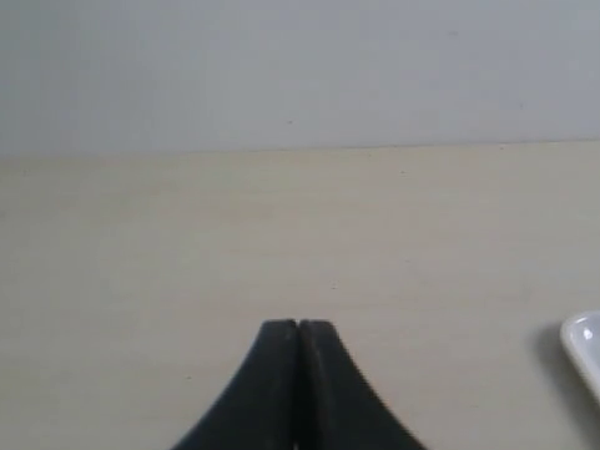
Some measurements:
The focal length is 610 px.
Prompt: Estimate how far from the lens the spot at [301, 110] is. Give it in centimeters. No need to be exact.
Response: approximately 66 cm

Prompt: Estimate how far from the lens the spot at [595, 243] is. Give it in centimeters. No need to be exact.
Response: approximately 49 cm

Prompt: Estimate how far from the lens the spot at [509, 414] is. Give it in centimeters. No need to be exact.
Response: approximately 35 cm

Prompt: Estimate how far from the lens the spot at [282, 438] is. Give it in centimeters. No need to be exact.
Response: approximately 8 cm

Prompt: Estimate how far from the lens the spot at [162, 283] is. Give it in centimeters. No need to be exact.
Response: approximately 48 cm

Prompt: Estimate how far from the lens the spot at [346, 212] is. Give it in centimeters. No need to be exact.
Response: approximately 55 cm

